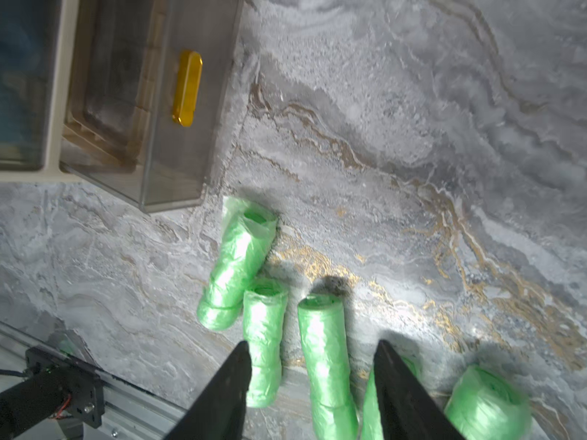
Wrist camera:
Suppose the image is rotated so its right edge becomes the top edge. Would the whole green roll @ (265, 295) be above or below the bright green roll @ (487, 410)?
below
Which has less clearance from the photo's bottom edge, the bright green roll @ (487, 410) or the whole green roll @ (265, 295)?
the bright green roll
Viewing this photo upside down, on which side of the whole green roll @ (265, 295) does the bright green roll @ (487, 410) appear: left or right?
left
